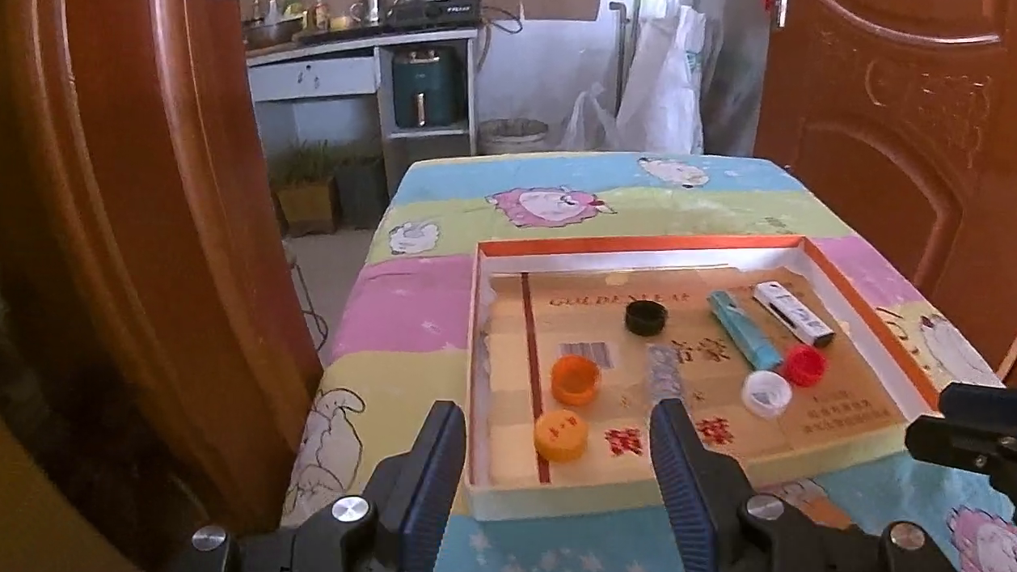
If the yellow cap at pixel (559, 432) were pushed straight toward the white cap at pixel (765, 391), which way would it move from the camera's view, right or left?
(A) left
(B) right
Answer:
(B)
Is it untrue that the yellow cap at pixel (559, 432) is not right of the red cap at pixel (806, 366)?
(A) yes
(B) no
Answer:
(B)
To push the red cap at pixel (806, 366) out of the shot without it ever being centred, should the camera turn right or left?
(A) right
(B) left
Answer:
(B)
